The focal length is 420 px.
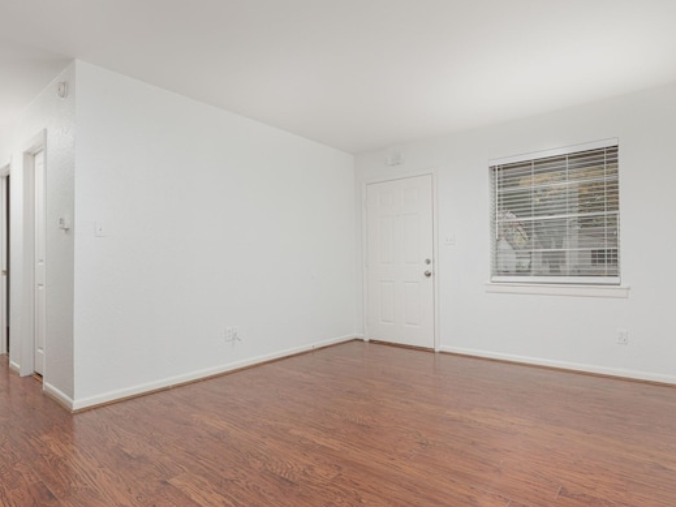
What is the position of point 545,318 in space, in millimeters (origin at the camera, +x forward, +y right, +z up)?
(4216, 2054, -648)

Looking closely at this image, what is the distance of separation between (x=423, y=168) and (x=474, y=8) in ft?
8.62

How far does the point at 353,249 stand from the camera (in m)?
5.74

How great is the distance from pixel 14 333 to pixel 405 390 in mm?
3895

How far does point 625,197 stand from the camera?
380 cm

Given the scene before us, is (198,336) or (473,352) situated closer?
(198,336)

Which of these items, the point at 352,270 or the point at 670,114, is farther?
the point at 352,270

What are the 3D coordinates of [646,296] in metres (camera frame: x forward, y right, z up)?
(3.71, 2.67, -0.37)

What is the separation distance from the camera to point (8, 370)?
4.02 meters

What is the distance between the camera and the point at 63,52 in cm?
285

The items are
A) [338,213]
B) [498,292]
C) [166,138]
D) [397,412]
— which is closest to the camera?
[397,412]

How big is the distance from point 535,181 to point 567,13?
201 cm

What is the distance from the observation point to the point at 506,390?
3452 millimetres

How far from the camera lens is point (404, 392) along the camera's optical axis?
3367 millimetres

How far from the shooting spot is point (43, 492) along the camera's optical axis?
1.88m

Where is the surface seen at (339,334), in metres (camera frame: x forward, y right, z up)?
(5.45, 0.01, -1.06)

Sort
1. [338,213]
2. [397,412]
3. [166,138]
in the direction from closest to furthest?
[397,412] < [166,138] < [338,213]

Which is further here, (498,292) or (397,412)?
(498,292)

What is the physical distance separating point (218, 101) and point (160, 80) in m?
0.57

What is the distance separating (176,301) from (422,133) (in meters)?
3.25

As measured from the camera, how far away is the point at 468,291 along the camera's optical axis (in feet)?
15.5

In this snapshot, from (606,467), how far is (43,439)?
317 cm

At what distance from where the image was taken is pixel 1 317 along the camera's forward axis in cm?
474
